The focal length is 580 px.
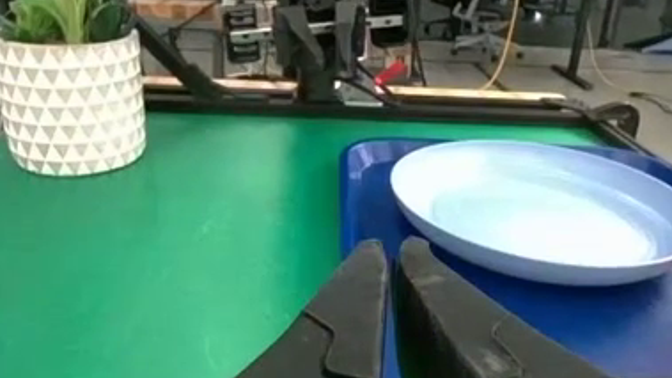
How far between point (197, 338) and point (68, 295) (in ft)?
0.343

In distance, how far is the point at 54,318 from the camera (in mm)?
374

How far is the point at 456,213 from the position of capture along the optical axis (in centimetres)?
51.2

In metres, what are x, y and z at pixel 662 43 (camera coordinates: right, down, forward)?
(2.793, -1.246, 4.872)

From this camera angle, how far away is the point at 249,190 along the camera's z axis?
555 millimetres

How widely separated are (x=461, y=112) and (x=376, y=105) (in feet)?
0.399

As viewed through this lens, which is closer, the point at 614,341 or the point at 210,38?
the point at 614,341

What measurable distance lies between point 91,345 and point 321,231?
0.204 meters

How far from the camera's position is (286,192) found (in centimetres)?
55.4

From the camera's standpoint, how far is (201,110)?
2.429 ft

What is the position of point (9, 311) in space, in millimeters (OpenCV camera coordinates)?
(-212, 79, 378)

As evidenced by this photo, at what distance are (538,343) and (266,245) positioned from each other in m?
0.409

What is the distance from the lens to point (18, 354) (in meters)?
0.343

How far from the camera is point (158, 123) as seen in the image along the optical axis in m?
0.708

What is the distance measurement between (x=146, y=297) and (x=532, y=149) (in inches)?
15.37

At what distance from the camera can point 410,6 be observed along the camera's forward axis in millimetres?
626

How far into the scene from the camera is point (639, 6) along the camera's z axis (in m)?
4.773

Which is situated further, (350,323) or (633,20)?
(633,20)

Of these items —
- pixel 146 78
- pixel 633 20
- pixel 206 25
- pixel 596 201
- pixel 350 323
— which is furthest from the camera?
pixel 633 20

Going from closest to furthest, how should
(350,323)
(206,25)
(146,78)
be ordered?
(350,323)
(146,78)
(206,25)

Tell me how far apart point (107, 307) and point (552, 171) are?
418mm

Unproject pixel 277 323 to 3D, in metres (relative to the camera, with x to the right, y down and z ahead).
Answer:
(-0.038, 0.087, 0.378)

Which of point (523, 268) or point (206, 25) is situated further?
point (206, 25)
